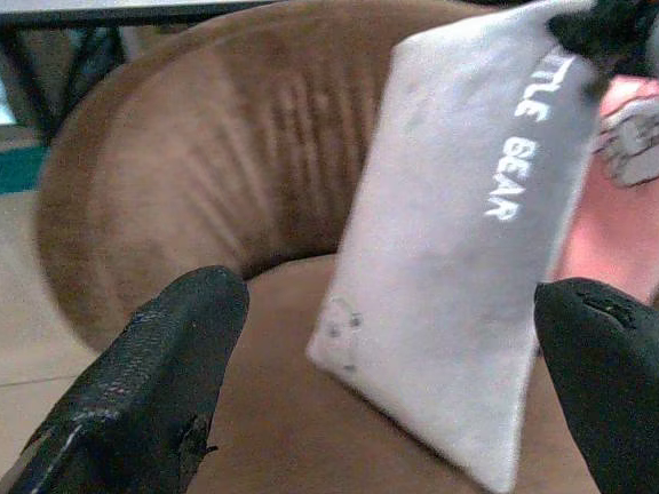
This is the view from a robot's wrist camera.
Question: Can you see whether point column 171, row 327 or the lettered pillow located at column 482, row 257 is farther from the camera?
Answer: lettered pillow located at column 482, row 257

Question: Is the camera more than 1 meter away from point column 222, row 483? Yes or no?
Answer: No

